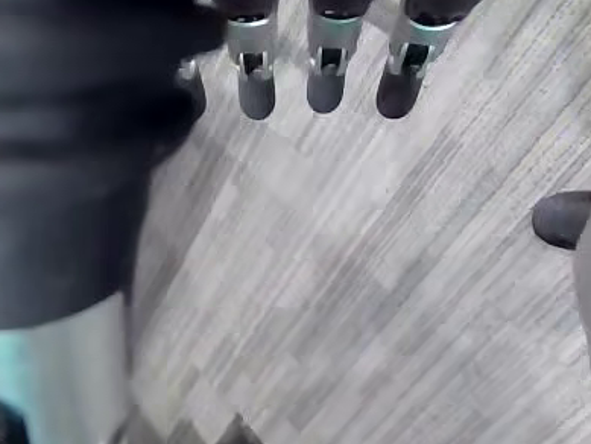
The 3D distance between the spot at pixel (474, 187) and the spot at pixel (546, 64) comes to 16 cm.
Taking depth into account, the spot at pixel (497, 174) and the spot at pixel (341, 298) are 28 cm apart.
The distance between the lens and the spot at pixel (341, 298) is 71 cm.
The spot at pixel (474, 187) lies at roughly 60 cm from the camera.
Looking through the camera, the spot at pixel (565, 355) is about 57 cm away.
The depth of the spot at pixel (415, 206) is 64 cm.
